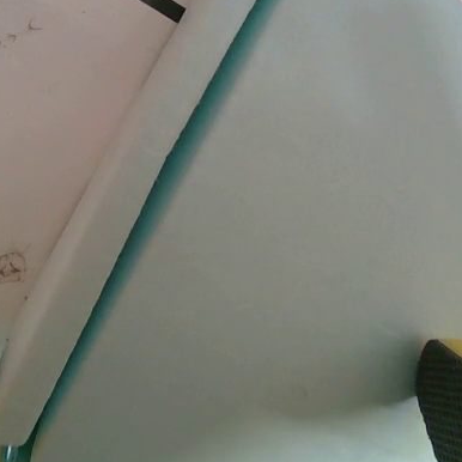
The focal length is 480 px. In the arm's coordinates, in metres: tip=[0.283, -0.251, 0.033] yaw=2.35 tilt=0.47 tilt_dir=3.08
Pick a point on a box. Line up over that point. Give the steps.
Box: pixel (328, 199)
Going straight down, the gripper lands at: (201, 360)
Offset right in the image ≈ 0.020 m
Offset up in the image ≈ 0.033 m
Image right, in the arm's axes = (cos(yaw), sin(yaw)) = (cos(2.35), sin(2.35)) = (-0.703, 0.711)
Image up, in the arm's axes = (-sin(yaw), cos(yaw)) = (-0.711, -0.703)
Move = offset right × image right + offset up × image up = 0.020 × (-0.703, 0.711) + 0.033 × (-0.711, -0.703) = (-0.038, -0.009) m
Target = tip + move = (0.283, -0.251) + (-0.038, -0.009) = (0.245, -0.260) m
Length of the move = √((-0.038)² + (-0.009)²) = 0.039 m
Already lined up (within 0.02 m)? 0.039 ≥ 0.02, so no
